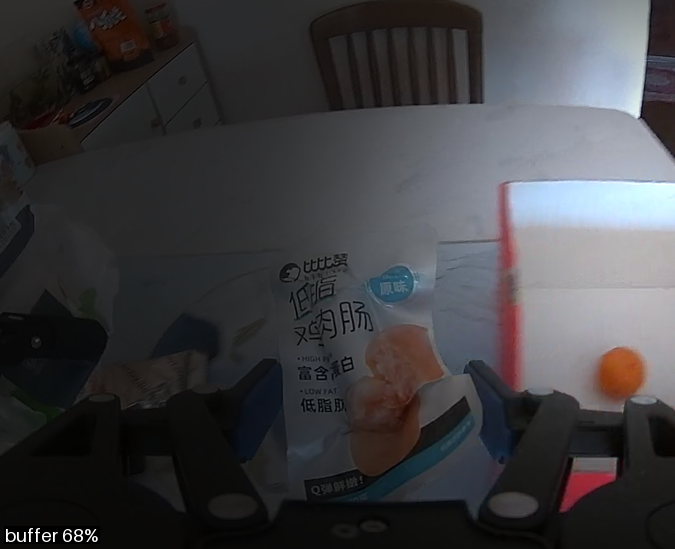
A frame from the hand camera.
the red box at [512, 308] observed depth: 246 mm
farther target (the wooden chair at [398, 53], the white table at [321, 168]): The wooden chair
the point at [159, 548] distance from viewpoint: 48 mm
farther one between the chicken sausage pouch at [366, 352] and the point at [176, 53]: The point at [176, 53]
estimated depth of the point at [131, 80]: 1052 mm
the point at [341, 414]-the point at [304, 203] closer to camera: The point at [341, 414]
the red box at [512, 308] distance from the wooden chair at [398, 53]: 1096 mm
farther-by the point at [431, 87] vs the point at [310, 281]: 1030 mm
